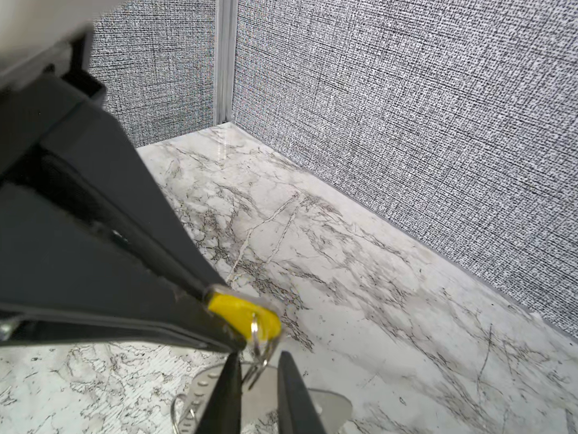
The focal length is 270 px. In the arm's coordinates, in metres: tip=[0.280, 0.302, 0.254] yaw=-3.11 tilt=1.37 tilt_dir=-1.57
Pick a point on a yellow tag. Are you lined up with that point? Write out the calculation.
Yellow tag: at (231, 307)
Going straight down, the gripper lands at: (258, 367)
Gap right in the image ≈ -0.011 m
Gap up in the image ≈ 0.004 m
Image right, in the arm's axes = (cos(yaw), sin(yaw)) = (cos(-3.11), sin(-3.11)) = (-1.000, -0.032)
Image up, in the arm's axes = (-sin(yaw), cos(yaw)) = (0.032, -1.000)
Move = gap right × image right + gap up × image up = -0.011 × (-1.000, -0.032) + 0.004 × (0.032, -1.000) = (0.011, -0.004) m
New position = tip + move = (0.280, 0.302) + (0.011, -0.004) = (0.291, 0.298) m
Length of the move = √(0.011² + (-0.004)²) = 0.012 m
Lined up (within 0.02 m)? 0.012 < 0.02, so yes
